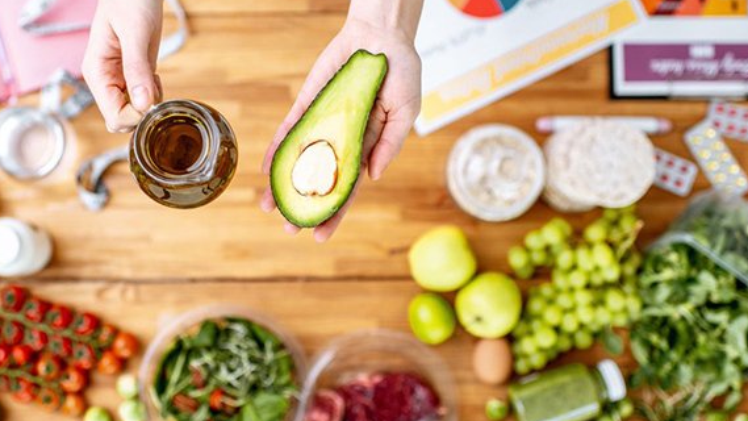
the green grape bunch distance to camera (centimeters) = 105.8
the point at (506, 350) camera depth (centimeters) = 108.7
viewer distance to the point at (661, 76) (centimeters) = 113.9
